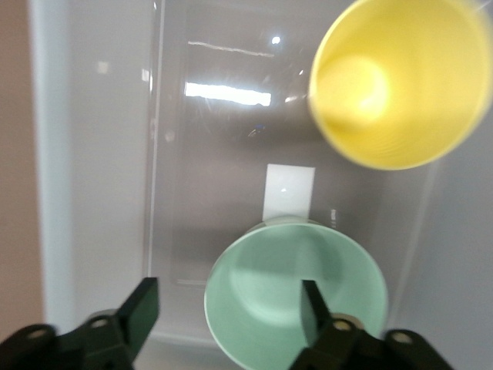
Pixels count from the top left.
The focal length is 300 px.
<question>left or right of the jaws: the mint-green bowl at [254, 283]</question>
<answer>right</answer>
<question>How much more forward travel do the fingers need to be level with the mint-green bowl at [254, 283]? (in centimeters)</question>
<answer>8.2</answer>
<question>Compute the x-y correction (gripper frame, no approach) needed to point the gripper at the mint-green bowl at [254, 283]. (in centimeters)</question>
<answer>right: 1.5; down: 2.4</answer>
